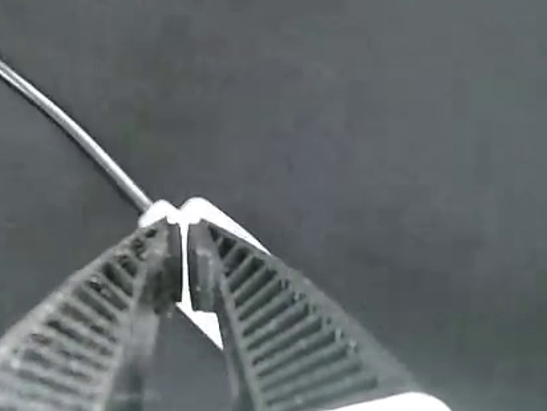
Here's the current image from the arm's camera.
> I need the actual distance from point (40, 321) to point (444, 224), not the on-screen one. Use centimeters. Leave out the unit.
14.4
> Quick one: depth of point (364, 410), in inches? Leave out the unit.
3.2
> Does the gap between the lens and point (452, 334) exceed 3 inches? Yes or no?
Yes
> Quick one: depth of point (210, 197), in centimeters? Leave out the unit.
20.0
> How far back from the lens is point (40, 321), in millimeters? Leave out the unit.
96
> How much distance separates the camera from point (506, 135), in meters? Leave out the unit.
0.213
